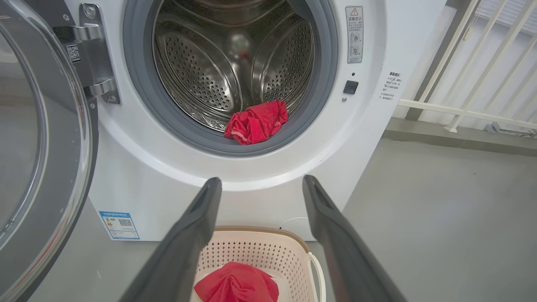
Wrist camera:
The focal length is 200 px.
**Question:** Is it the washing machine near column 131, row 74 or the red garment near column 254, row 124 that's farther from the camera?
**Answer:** the red garment

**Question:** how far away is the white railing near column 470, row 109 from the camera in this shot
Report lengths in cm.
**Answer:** 139.0 centimeters

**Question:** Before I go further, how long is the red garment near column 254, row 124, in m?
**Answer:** 0.137 meters

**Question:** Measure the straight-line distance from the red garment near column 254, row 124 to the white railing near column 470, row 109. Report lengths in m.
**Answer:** 1.784 meters

